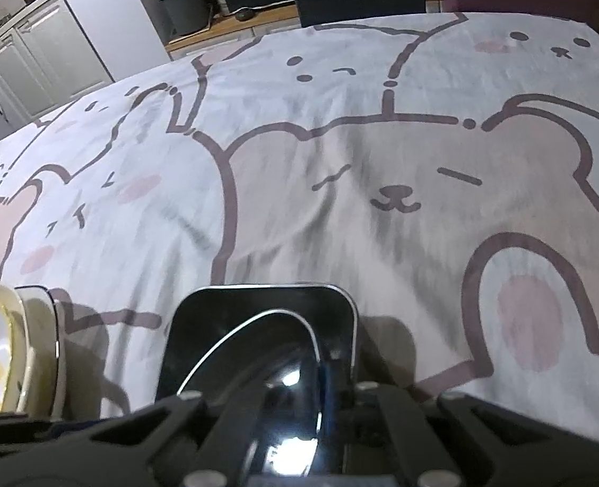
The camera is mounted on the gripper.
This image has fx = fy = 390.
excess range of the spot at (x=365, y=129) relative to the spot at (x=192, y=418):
0.248 m.
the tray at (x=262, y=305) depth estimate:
0.194 m.
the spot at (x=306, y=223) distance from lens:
0.283 m.
